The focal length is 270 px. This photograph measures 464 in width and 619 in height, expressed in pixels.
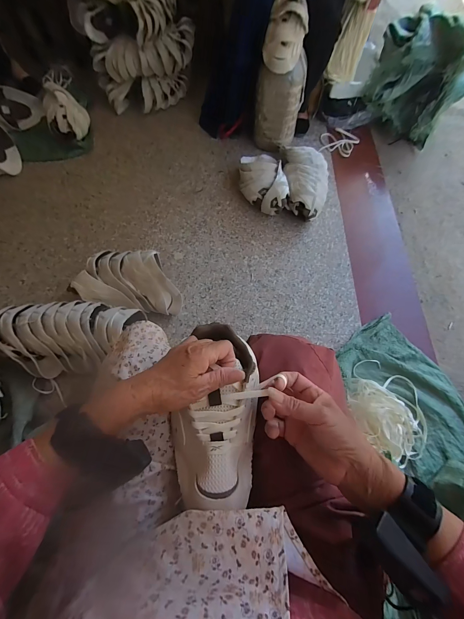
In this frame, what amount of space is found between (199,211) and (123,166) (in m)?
0.444

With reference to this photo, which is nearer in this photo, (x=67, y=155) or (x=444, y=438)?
(x=444, y=438)

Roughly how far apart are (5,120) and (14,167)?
0.281m

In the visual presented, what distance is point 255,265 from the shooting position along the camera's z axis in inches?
38.78

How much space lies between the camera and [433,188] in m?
1.283

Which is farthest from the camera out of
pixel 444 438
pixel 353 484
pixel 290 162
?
pixel 290 162

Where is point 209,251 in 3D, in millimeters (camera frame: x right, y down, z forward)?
(-86, -219, 1011)

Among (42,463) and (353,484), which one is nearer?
(42,463)

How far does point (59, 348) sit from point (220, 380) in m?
0.638

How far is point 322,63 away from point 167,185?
83.2cm

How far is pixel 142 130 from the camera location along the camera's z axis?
4.435 ft

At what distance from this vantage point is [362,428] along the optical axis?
70.3cm

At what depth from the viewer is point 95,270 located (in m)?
0.836

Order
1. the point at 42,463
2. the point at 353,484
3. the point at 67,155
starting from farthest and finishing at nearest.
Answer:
the point at 67,155 → the point at 353,484 → the point at 42,463

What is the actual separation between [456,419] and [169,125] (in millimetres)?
1704

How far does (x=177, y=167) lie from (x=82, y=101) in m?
0.722

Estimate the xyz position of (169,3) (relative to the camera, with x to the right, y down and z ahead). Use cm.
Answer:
(-29.3, -143.3, 125.2)

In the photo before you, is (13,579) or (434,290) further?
(434,290)

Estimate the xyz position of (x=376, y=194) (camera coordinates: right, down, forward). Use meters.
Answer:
(0.649, -0.520, 1.206)

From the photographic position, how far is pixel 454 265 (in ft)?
3.551

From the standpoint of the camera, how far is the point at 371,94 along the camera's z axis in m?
1.241

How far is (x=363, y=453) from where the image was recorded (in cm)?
27.2

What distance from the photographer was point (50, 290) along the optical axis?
0.927 m
